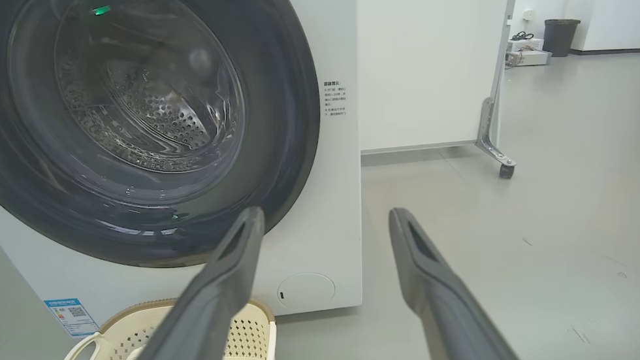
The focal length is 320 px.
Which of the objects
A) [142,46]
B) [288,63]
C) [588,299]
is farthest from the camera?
[588,299]

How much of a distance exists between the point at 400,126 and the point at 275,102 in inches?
32.36

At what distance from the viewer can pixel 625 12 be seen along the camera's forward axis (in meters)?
2.422

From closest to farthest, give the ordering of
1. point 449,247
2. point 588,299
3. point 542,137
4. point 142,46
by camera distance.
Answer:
point 142,46
point 588,299
point 449,247
point 542,137

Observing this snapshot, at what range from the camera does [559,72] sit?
7.686 feet

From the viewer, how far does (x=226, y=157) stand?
0.472 meters

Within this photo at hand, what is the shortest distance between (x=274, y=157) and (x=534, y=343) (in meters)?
0.583

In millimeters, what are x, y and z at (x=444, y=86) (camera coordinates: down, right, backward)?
(-305, 406, -1093)

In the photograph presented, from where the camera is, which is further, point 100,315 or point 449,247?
point 449,247

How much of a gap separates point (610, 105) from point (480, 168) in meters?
1.107

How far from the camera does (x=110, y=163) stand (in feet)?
1.577

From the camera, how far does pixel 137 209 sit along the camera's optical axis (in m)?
0.466

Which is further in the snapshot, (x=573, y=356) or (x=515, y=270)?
(x=515, y=270)

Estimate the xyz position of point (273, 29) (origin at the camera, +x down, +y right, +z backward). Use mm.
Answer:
(-156, -48, -347)

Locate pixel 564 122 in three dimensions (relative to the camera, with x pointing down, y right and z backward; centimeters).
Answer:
(-26.5, 112.7, -150.8)

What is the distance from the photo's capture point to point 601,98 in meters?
1.780

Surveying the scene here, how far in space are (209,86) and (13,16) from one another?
0.743 feet

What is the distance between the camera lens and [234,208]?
1.475 ft

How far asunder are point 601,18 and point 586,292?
2784 millimetres

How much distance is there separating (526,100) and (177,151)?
6.305 ft

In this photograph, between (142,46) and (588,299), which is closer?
(142,46)

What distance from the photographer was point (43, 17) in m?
0.376

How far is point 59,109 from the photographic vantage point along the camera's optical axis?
434mm
